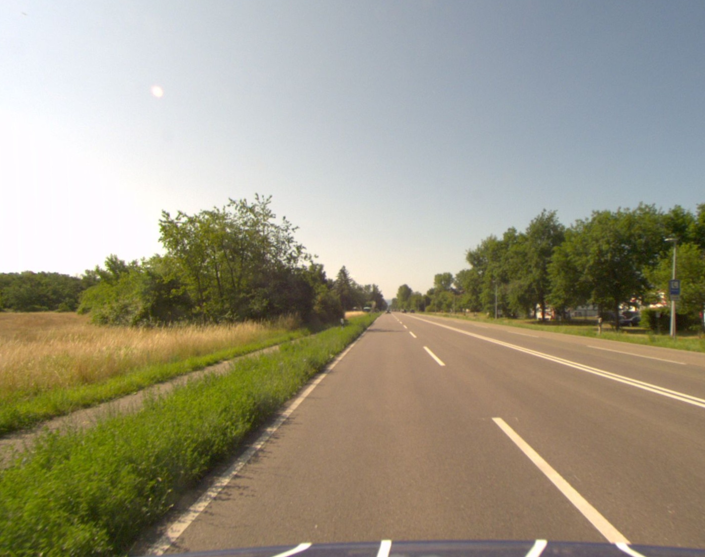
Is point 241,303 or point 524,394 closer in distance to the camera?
point 524,394

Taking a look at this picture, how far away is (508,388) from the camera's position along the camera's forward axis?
8.72 m

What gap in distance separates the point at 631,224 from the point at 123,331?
1605 inches

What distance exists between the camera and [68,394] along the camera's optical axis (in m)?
9.96

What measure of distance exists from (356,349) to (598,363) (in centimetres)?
916

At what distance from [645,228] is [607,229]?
3.01 m

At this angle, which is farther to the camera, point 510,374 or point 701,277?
point 701,277

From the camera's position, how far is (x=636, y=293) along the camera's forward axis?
34.6 m

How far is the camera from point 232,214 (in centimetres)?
3767

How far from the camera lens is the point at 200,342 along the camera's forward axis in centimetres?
1665

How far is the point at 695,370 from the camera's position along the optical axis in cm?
1106

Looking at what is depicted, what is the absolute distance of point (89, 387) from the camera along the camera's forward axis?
1036 centimetres

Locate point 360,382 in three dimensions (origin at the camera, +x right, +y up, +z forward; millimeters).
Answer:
(192, -2376, 10300)

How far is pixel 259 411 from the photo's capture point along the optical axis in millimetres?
6214

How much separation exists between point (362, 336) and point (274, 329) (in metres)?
6.25

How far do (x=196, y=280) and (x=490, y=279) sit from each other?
49.8 metres

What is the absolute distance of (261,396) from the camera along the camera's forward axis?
7.02m

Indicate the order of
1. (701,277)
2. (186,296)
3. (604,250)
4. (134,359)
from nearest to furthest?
(134,359) < (701,277) < (604,250) < (186,296)

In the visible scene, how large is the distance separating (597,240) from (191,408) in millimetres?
37142

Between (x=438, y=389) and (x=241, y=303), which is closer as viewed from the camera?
(x=438, y=389)

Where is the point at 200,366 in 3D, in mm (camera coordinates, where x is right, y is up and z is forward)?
(-4392, -2578, 13593)

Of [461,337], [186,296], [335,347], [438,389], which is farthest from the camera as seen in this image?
[186,296]

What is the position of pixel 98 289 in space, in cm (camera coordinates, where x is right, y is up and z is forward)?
(-4208, -212, 8012)
